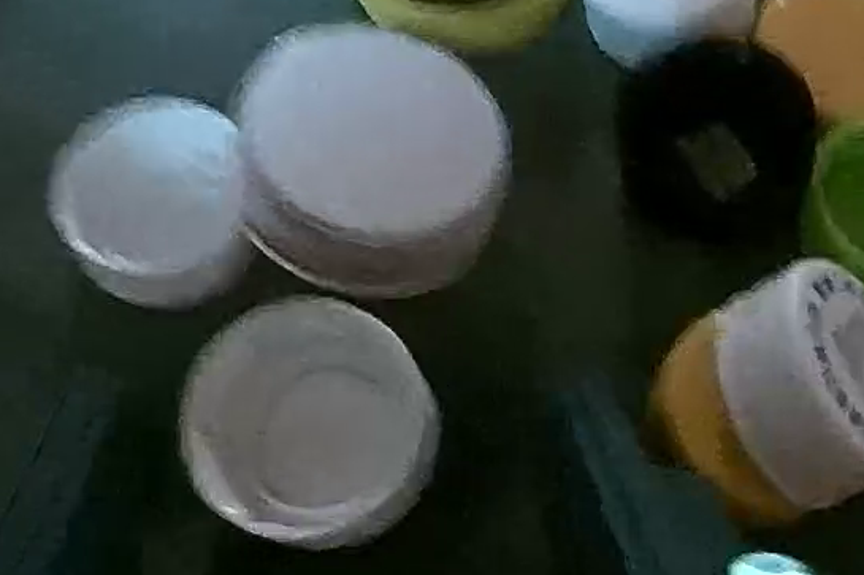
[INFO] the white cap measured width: 1.3 inches
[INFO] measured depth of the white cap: 4.6 inches
